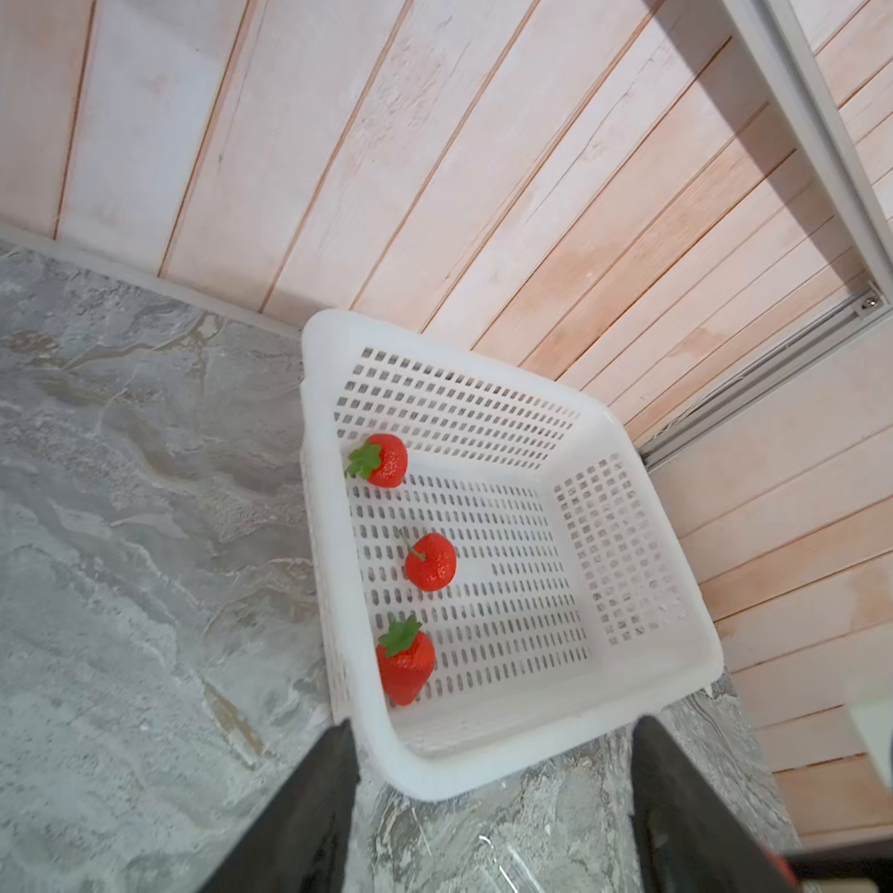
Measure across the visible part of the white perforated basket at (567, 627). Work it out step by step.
True span ≈ 25.8 cm
Edges: (377, 322), (558, 753)
Span in pixels = √((558 − 377)² + (753 − 322)²) = 467 px
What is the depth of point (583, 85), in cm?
37.0
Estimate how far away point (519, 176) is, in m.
0.413
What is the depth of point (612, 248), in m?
0.501
